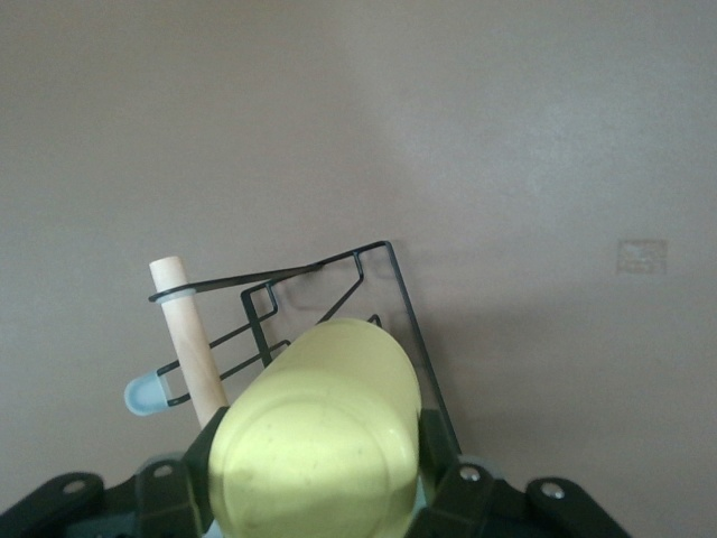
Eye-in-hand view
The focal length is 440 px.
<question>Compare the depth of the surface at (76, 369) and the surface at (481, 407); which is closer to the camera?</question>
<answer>Comparing the surface at (76, 369) with the surface at (481, 407), the nearer to the camera is the surface at (481, 407).</answer>
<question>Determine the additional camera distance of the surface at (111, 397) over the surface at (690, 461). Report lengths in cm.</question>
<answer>Seen from the camera, the surface at (111, 397) lies further off than the surface at (690, 461) by about 12.5 centimetres.</answer>
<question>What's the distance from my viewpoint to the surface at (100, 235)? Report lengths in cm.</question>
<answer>The depth at the surface at (100, 235) is 40.3 centimetres.</answer>
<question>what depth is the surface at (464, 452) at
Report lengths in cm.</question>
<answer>In camera coordinates, the surface at (464, 452) has a depth of 33.0 centimetres.</answer>
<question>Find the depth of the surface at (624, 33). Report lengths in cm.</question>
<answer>In this image, the depth of the surface at (624, 33) is roughly 28.1 centimetres.</answer>
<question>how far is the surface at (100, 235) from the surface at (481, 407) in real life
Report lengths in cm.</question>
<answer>As the crow flies, the surface at (481, 407) to the surface at (100, 235) is 36.9 centimetres.</answer>
